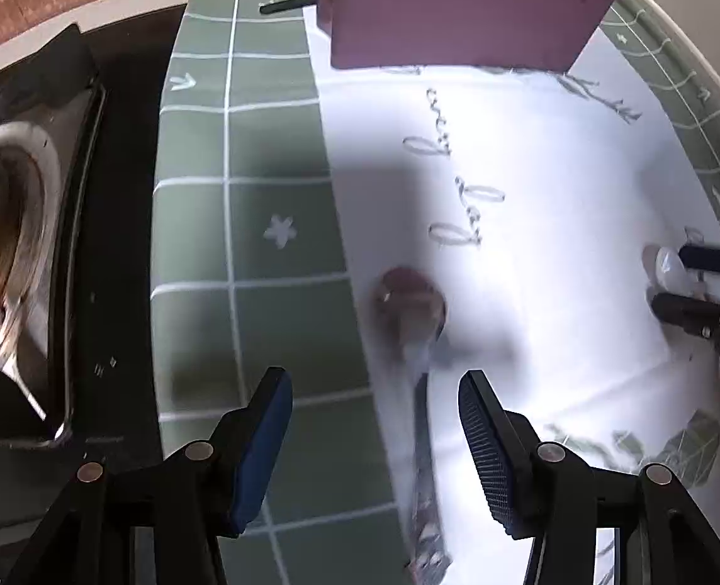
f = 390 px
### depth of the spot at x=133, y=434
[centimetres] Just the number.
12.6

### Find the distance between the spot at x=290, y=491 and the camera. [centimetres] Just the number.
12.9

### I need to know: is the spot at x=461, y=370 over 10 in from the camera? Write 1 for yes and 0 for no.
0

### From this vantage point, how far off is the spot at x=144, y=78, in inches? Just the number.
7.0

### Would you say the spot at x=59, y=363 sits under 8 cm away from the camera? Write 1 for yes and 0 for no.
0

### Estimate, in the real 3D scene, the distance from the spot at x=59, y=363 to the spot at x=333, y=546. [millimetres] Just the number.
133

